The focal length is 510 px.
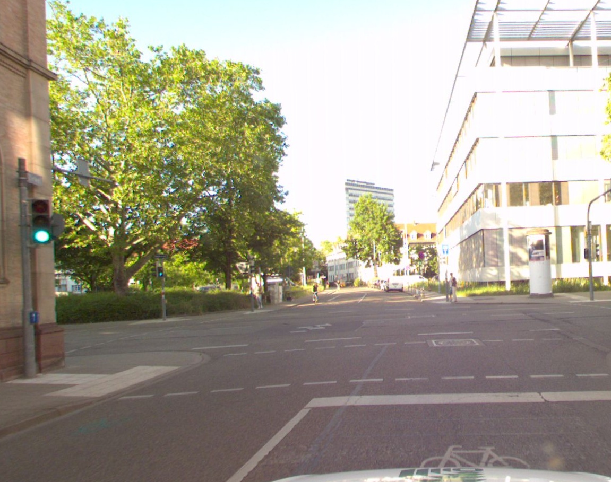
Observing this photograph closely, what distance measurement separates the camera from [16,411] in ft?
25.9

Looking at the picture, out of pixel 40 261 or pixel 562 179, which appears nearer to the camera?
pixel 40 261

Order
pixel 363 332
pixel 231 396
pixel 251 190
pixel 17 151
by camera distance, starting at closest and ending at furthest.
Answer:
pixel 231 396 → pixel 17 151 → pixel 363 332 → pixel 251 190

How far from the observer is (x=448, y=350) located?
10.0 metres

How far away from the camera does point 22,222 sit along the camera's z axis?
11.4m

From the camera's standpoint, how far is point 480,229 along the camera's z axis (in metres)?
40.9

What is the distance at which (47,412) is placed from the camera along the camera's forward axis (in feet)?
25.4

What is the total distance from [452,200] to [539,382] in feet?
199

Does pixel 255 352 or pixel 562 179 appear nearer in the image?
pixel 255 352

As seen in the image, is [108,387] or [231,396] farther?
[108,387]

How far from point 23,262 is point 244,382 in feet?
17.0

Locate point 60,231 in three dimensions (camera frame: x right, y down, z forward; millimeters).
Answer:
(-4252, -131, 10983)

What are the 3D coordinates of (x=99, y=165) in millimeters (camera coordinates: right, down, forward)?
(-9568, -3596, 29286)

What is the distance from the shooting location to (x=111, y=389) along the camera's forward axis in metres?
9.48

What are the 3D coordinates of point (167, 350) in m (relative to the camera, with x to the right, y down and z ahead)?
(-3.34, 2.88, 14.65)

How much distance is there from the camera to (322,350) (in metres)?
11.6

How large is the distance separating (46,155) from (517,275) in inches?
1389

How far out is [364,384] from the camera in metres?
7.49

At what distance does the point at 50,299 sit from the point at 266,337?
5609mm

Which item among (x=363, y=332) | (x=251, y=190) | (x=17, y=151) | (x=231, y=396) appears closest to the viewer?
(x=231, y=396)

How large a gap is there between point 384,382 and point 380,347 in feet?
12.1

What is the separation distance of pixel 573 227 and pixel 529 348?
3661cm

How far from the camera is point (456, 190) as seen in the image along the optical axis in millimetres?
58082
